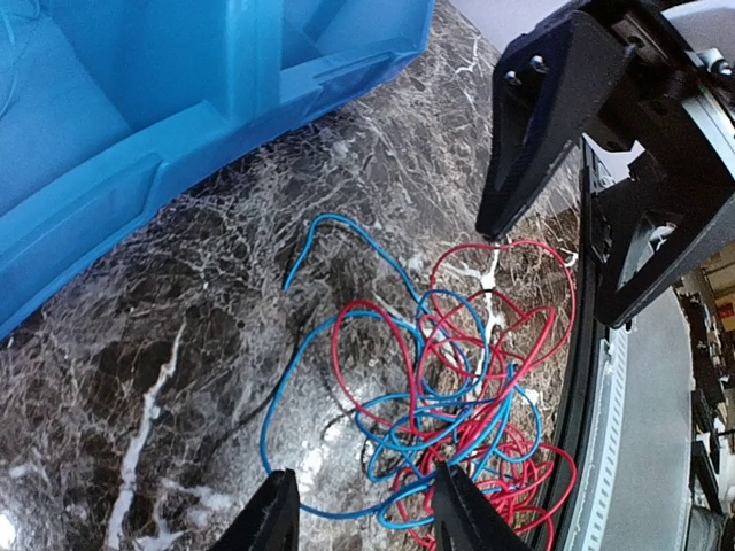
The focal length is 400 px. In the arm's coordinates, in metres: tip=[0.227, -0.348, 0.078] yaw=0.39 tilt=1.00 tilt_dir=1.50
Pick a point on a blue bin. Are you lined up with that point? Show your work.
Blue bin: at (131, 98)
Going straight down, the gripper lands at: (272, 471)
Gap right in the image ≈ -0.090 m
Gap up in the image ≈ 0.139 m
Image right, in the arm's axes = (cos(yaw), sin(yaw)) = (cos(0.39), sin(0.39)) = (0.925, 0.380)
Image up, in the arm's axes = (-sin(yaw), cos(yaw)) = (-0.380, 0.925)
Move = gap right × image right + gap up × image up = -0.090 × (0.925, 0.380) + 0.139 × (-0.380, 0.925) = (-0.136, 0.094) m
Goal = tip + move = (0.227, -0.348) + (-0.136, 0.094) = (0.091, -0.254) m
Length of the move = √((-0.136)² + 0.094²) = 0.165 m
Lined up (within 0.02 m)? 0.165 ≥ 0.02, so no
